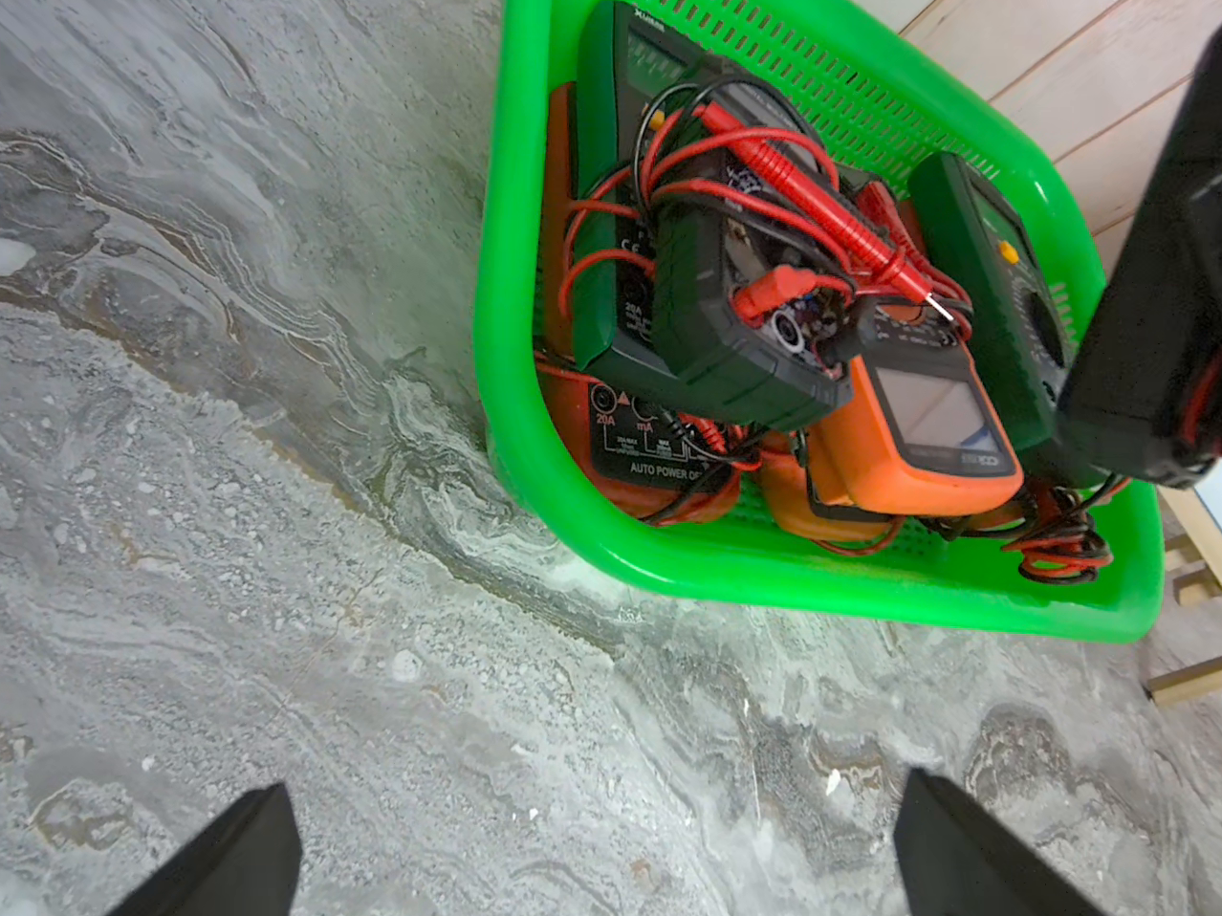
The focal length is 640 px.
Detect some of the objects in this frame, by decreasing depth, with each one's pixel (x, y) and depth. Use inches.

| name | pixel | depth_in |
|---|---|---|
| orange multimeter | [789, 494] | 11.8 |
| green multimeter | [1022, 348] | 11.3 |
| green multimeter | [627, 56] | 10.2 |
| orange multimeter | [636, 453] | 9.9 |
| orange multimeter | [920, 434] | 9.4 |

